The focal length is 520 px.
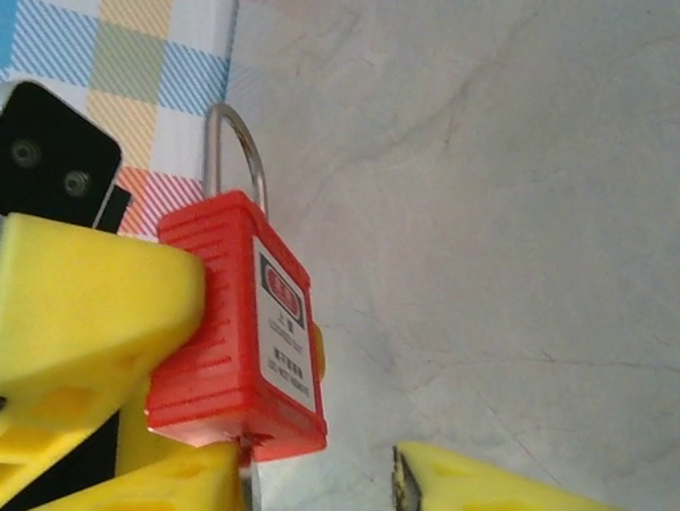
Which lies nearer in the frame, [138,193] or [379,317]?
[379,317]

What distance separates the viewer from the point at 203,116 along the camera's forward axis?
72.5 centimetres

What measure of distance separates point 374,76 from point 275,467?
31.9 cm

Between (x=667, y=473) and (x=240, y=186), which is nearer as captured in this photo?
(x=667, y=473)

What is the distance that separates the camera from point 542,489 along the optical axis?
0.237ft

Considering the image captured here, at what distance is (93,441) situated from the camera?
0.14 m

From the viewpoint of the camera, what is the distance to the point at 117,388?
0.283ft

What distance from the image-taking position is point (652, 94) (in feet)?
0.66

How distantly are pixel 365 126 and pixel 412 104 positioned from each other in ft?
0.17

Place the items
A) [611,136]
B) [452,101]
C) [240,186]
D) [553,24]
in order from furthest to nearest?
[240,186] → [452,101] → [553,24] → [611,136]

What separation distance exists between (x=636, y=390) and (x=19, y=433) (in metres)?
0.20

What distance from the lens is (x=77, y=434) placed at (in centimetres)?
9.0

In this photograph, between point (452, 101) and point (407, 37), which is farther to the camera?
point (407, 37)

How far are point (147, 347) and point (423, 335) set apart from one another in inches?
8.93

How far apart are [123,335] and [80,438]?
0.03m

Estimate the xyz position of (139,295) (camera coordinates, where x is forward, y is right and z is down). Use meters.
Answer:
(0.085, -0.033, 0.007)

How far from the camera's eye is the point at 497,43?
0.899 ft

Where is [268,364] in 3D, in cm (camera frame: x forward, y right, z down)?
(9.0, -1.2, 1.9)

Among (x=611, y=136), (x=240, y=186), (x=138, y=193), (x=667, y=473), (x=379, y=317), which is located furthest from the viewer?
(x=138, y=193)

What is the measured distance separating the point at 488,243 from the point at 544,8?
11.2cm

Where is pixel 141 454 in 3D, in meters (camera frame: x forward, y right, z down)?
(0.128, -0.051, 0.051)

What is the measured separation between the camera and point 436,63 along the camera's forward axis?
0.31m

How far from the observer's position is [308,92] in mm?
462
